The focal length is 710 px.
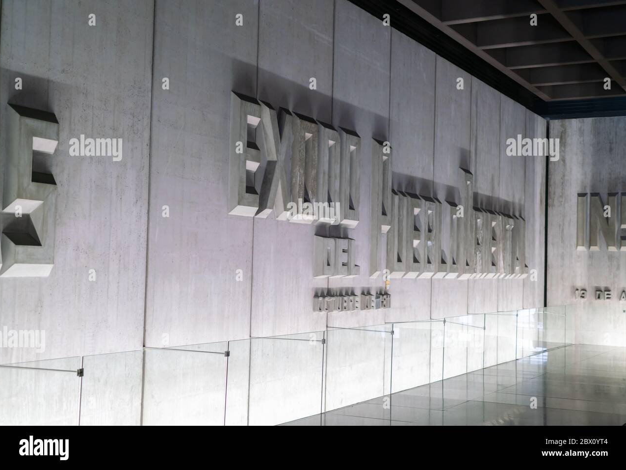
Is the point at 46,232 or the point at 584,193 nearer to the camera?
the point at 46,232

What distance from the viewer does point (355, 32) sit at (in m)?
8.84

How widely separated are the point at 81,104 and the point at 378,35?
5176mm

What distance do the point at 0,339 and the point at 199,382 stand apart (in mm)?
1382

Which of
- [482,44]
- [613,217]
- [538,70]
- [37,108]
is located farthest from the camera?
[613,217]

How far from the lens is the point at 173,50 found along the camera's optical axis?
19.9 feet

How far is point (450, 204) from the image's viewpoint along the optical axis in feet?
37.1

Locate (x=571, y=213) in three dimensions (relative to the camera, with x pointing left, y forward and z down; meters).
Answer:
(-5.77, 15.75, -0.47)

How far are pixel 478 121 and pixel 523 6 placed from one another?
11.2 ft

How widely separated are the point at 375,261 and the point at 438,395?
2.26m

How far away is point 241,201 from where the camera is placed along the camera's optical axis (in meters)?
6.66

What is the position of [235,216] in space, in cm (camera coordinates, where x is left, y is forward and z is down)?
(75, 682, -18)

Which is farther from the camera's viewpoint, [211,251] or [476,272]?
[476,272]

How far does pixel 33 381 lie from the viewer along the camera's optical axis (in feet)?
13.3

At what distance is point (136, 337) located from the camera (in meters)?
5.69

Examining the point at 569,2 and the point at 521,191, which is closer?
the point at 569,2

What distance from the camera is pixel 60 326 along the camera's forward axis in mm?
5075

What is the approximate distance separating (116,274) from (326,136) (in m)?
3.23

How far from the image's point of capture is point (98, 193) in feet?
17.6

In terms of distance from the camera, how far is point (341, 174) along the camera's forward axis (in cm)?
820

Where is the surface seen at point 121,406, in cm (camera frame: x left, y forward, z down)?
(124, 458, 111)

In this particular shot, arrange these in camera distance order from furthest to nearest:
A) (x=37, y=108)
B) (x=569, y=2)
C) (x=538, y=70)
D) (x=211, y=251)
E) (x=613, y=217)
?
(x=613, y=217) > (x=538, y=70) > (x=569, y=2) > (x=211, y=251) > (x=37, y=108)

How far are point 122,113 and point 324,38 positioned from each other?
3391 mm
